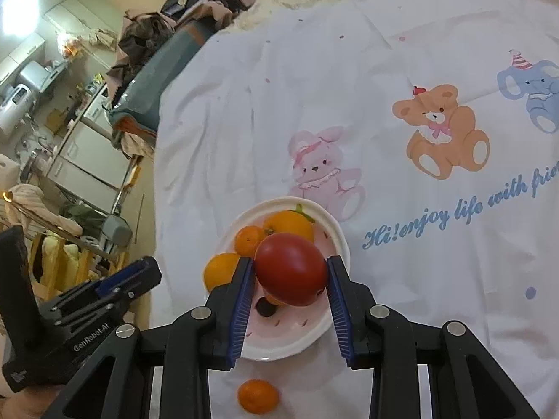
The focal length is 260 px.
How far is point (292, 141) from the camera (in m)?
0.384
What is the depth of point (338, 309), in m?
0.088
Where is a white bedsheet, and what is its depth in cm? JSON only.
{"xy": [385, 87], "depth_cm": 32.1}
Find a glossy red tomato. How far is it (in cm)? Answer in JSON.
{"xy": [291, 269], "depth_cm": 11.0}
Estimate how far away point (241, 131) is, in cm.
45.0
